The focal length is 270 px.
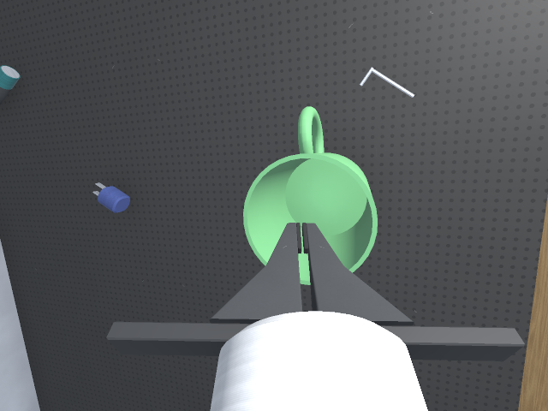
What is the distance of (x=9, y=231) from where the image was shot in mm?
455

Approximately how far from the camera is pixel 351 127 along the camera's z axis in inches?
10.76

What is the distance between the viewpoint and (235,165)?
317 mm

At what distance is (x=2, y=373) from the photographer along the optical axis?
1.543ft

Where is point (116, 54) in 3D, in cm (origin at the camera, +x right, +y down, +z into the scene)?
(-19.2, -18.5, 33.5)

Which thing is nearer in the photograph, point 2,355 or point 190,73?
point 190,73

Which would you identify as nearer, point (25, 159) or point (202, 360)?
point (202, 360)

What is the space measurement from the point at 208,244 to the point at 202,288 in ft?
0.211

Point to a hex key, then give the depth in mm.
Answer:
[387, 80], 254 mm

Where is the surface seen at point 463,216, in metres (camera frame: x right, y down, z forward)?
(0.179, 0.010, 0.259)

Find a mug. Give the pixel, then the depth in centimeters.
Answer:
(312,200), 29.4 centimeters

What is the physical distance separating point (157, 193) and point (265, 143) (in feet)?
0.530

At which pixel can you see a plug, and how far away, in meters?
(112, 198), 0.347 meters

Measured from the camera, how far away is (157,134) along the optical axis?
0.339 metres

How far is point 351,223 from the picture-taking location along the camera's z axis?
0.287 metres

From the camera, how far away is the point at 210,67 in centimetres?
30.4

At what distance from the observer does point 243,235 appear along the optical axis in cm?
33.1

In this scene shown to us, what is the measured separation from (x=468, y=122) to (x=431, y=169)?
0.163 ft

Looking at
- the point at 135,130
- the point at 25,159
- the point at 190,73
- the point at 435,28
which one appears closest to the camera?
the point at 435,28

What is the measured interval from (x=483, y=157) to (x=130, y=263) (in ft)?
1.433
